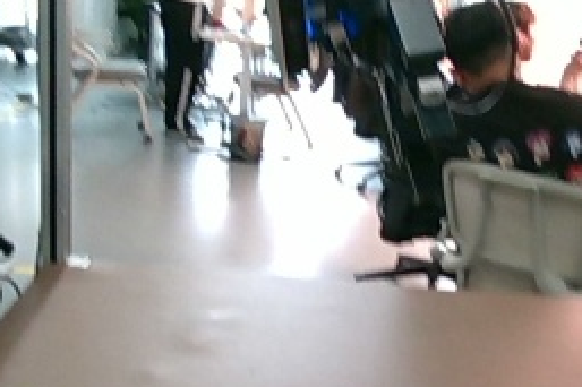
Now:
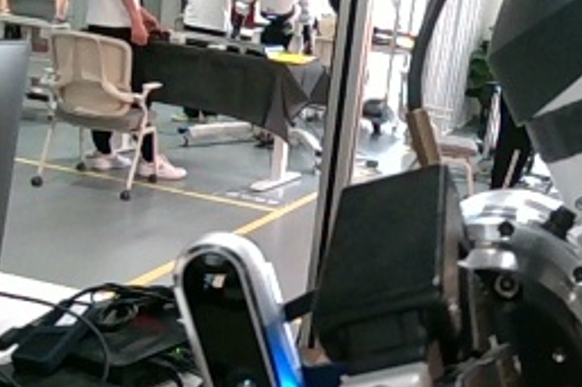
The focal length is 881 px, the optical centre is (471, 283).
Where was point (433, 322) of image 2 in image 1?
moved
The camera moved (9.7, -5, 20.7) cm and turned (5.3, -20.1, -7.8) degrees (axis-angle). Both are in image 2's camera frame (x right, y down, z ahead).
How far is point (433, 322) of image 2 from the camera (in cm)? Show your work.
Match in image 1: it moved, so can't triangulate
Estimated depth: about 20.6 cm
